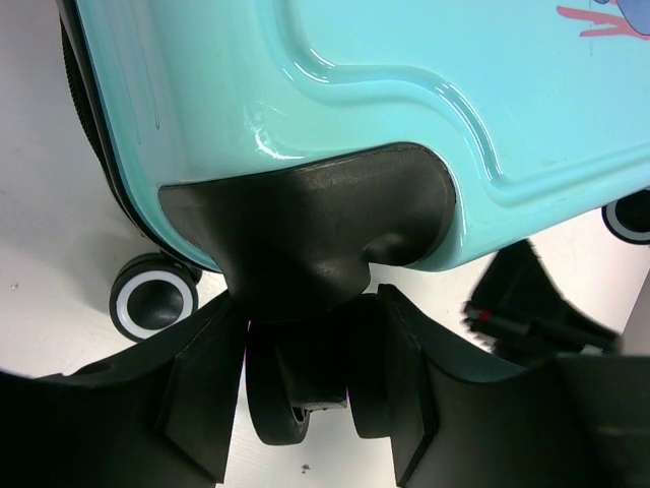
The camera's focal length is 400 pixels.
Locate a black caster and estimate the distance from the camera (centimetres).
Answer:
(303, 412), 14.0 cm
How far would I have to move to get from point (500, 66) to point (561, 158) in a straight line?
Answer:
4.6 cm
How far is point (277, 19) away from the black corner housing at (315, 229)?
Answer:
5.0 cm
